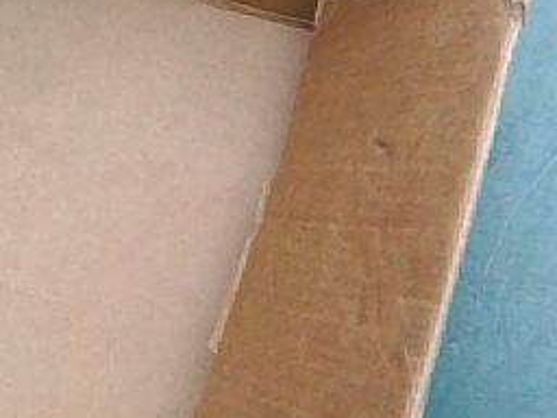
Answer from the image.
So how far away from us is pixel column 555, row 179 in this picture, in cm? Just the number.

35.8

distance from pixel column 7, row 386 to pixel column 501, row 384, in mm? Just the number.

159

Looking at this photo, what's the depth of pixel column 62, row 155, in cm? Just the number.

36.4

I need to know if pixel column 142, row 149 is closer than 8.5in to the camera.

No.

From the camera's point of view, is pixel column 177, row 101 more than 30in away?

No.

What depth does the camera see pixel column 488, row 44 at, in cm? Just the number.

24.3

